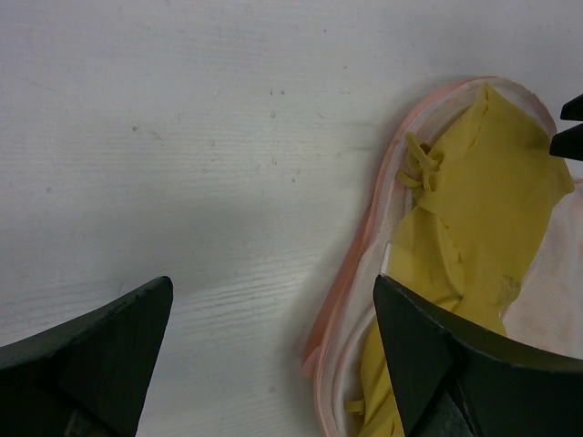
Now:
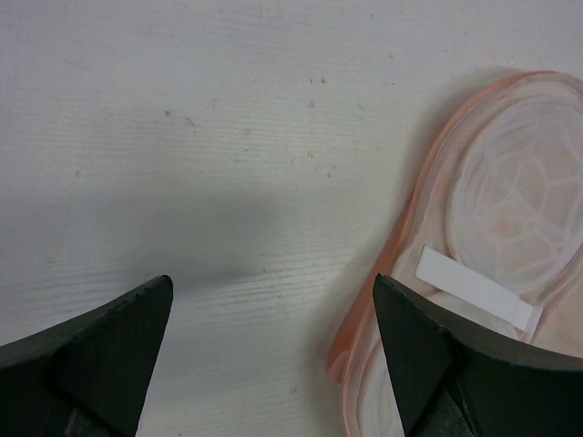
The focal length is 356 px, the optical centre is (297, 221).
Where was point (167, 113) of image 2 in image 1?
[134, 128]
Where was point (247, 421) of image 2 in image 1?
[227, 423]
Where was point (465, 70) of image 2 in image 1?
[416, 78]
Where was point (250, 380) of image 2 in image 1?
[228, 381]
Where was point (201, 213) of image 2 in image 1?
[172, 222]
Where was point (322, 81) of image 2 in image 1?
[282, 93]
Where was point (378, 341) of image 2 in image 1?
[349, 336]
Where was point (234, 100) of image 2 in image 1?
[198, 114]
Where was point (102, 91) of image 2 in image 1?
[70, 110]
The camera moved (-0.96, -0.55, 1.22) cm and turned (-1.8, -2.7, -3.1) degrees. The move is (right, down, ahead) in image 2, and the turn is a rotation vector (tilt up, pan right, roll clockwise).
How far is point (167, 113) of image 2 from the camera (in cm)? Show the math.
In image 1: (134, 128)
Lens distortion: small
Corrected for the turn = (134, 128) rotated by (1.8, 2.7, 3.1) degrees = (158, 110)
Parallax in x = 158 − 167 = -9 px, too small to triangulate
Depth by eye ≈ 19.0 cm
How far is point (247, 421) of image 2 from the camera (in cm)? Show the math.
In image 1: (227, 423)
Lens distortion: small
Corrected for the turn = (227, 423) rotated by (1.8, 2.7, 3.1) degrees = (235, 403)
Parallax in y = 403 − 421 = -18 px
Pixels from centre = 403 − 221 = 182 px
Depth = (focal length × move down − pixels from centre × move ahead) ÷ parallax = (356 × (-0.55) − 182 × 1.22) ÷ (-18) = (-195.8 − 222.04) ÷ (-18) = -417.84 ÷ (-18) = 23.2 cm
